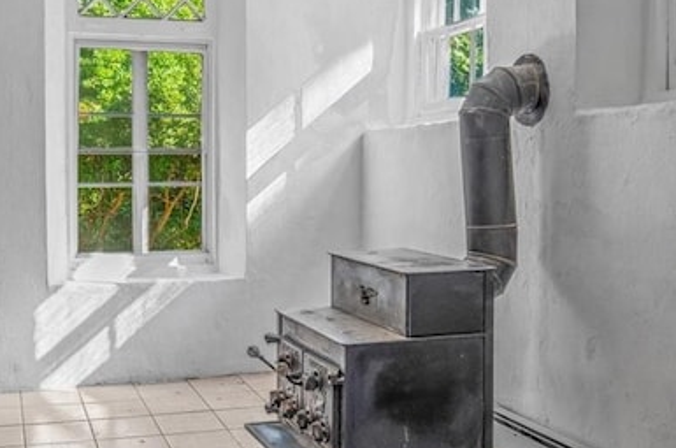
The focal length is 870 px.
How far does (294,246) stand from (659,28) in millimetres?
2704

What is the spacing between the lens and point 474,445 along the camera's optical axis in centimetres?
331

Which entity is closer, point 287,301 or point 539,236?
point 539,236

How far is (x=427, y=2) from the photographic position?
17.5 ft

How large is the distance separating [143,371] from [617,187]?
306cm

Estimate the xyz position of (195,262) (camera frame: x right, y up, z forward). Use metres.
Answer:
(-0.90, -0.24, 5.48)

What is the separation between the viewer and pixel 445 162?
4445 mm

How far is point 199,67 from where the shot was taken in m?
5.41

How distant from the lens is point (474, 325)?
3251 millimetres

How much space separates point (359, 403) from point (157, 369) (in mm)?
2388

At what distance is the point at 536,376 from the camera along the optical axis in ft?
12.1

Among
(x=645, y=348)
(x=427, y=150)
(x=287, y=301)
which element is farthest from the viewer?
(x=287, y=301)

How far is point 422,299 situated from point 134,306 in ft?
8.05

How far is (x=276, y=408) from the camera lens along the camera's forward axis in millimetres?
3659

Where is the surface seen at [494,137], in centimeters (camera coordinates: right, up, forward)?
(60, 34, 342)

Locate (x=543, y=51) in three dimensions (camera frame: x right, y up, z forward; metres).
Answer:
(0.84, 0.71, 3.60)

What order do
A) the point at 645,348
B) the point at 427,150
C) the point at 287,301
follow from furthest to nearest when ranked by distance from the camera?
the point at 287,301
the point at 427,150
the point at 645,348

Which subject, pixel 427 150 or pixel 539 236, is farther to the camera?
pixel 427 150

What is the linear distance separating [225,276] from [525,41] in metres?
2.45

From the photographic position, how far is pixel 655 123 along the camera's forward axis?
3.03 meters

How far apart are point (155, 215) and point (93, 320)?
0.79 metres

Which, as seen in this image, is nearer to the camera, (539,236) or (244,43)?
(539,236)

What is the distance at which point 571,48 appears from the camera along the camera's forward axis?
3417 mm
